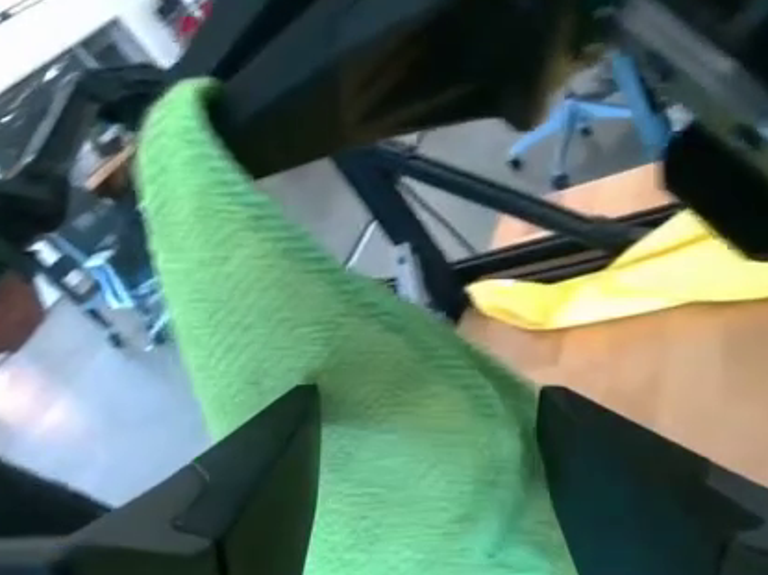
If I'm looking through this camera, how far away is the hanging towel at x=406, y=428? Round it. 4 inches
